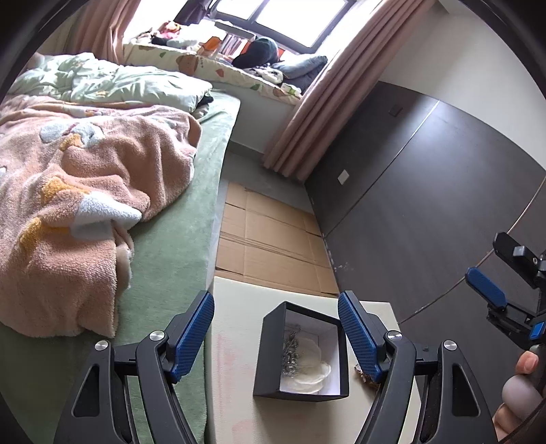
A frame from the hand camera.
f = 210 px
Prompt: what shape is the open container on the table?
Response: it's a rectangular box with an open top.

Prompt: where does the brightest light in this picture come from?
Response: the window at the top

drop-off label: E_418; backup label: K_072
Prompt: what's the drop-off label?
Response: it's E_418

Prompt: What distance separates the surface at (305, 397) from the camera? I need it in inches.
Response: 7.3

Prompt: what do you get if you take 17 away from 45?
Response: 45 minus 17 is 28.

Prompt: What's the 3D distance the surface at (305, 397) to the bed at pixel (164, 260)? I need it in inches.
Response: 9.9

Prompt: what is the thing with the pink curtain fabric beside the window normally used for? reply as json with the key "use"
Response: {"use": "covering the window to block light and give privacy"}

